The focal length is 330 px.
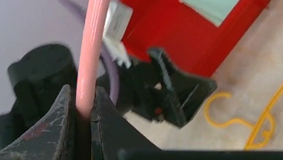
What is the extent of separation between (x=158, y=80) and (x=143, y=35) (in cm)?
40.0

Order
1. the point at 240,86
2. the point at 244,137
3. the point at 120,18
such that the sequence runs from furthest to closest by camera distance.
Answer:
the point at 240,86, the point at 244,137, the point at 120,18

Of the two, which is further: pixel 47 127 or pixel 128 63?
pixel 128 63

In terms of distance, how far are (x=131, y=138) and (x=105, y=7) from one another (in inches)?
1.71

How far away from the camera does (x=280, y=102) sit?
1.775 ft

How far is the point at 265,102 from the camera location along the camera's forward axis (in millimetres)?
555

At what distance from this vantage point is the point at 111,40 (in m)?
0.377

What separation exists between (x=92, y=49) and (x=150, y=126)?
1.878 ft

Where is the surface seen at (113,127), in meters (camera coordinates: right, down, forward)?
(-0.008, 0.013, 0.095)

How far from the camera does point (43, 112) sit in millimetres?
335

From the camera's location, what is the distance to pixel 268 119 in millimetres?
541

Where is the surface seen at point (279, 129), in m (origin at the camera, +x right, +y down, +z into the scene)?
(0.200, 0.071, 0.528)

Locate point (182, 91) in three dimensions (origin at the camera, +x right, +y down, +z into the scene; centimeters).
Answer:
(4.6, 1.3, 40.4)

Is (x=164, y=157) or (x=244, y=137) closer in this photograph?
(x=164, y=157)

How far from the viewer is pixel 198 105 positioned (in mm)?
425

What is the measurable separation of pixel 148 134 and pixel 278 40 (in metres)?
0.289

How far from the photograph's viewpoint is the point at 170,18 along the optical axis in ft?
2.452

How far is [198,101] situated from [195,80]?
0.029m

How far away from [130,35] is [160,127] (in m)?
0.254

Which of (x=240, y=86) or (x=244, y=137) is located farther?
(x=240, y=86)

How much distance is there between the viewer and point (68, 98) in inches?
4.74

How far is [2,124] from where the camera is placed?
361 mm

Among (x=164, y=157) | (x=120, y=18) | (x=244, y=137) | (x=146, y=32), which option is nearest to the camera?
(x=164, y=157)
